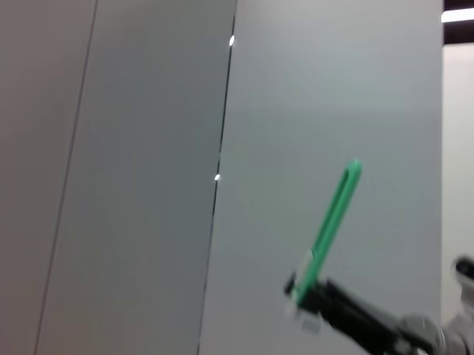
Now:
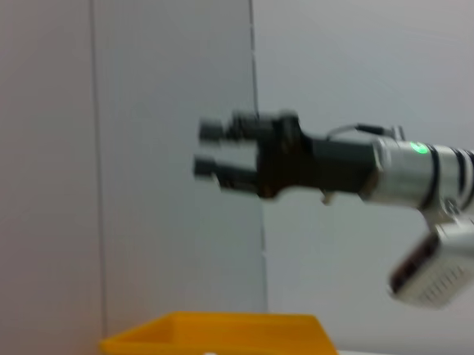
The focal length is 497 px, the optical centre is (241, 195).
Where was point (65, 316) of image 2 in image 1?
out of view
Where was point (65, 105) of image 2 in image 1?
[31, 207]
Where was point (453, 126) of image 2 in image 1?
[395, 279]
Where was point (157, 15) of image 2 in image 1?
[140, 128]
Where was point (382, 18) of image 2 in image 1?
[343, 166]
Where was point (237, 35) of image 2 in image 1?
[208, 152]
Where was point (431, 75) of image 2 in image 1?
[380, 228]
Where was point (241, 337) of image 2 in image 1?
out of view
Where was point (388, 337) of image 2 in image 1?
out of view
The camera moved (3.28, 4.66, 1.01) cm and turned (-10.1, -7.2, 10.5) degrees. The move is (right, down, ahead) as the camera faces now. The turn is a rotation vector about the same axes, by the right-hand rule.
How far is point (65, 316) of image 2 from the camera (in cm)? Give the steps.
Same point in image 1: out of view, so can't triangulate
Depth: about 50.5 cm
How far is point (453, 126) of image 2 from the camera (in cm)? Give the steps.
Same point in image 1: (395, 279)
Lens distortion: small
Corrected for the turn = (395, 279) rotated by (10.1, 7.2, -10.5) degrees = (470, 157)
Parallax in y = 157 - 126 = 31 px
Pixels from centre = 157 - 195 = -38 px
Depth = (focal length * move down - pixels from centre * move ahead) / parallax = (497 * 4.66 - (-38) * 1.01) / 31 = (2316.02 - (-38.38)) / 31 = 2354.4 / 31 = 75.9 cm
